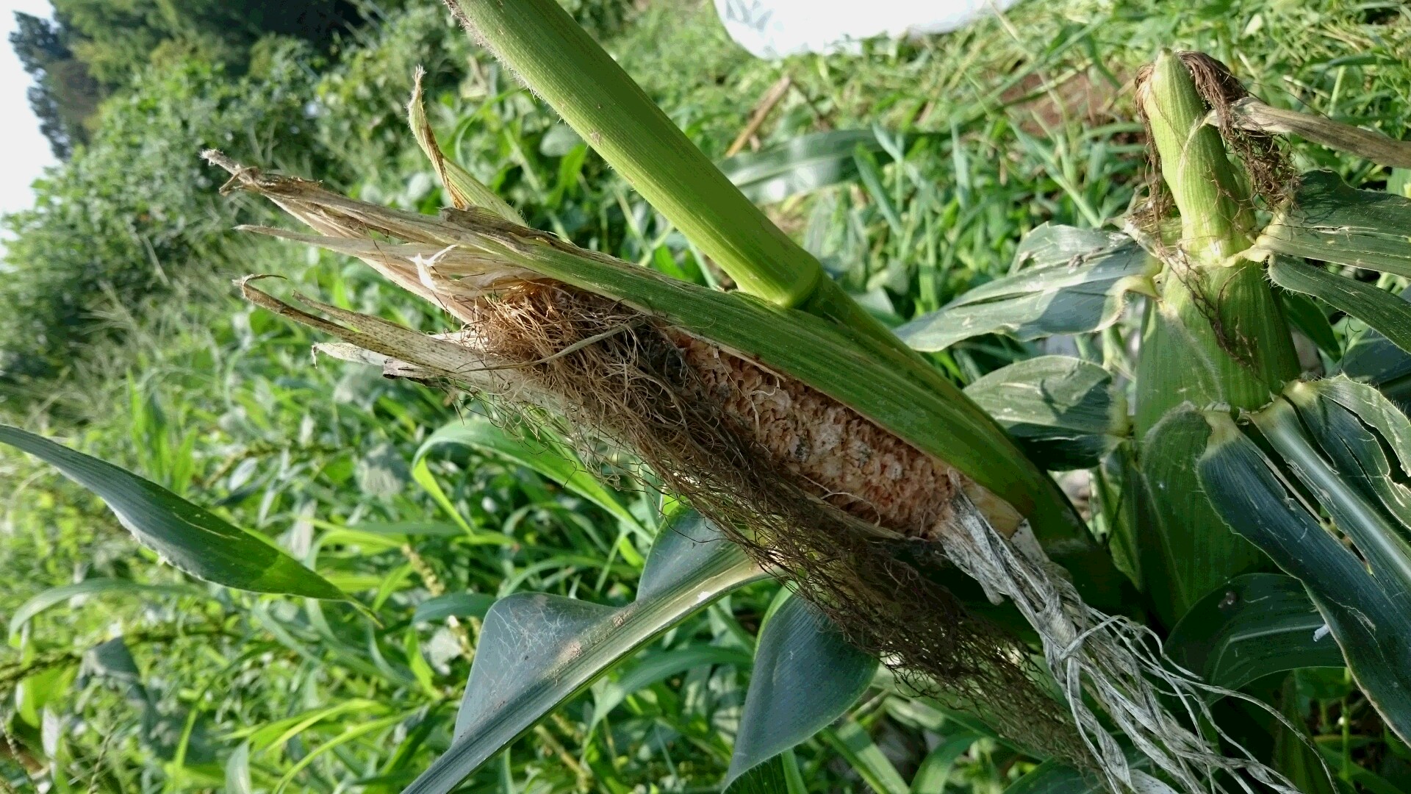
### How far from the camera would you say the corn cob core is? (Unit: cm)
About 30.3 centimetres.

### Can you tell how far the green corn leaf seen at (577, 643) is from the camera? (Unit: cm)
About 35.2 centimetres.

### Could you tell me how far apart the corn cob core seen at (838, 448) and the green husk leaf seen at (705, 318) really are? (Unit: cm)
About 5.7 centimetres.

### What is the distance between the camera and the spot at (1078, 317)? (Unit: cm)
About 37.0 centimetres.

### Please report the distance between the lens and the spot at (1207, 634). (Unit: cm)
About 32.1 centimetres.

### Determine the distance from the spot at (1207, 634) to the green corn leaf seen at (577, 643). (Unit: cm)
About 19.7 centimetres.

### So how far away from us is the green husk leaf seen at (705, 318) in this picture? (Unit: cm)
About 27.8 centimetres.

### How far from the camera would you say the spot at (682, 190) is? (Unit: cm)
About 27.7 centimetres.

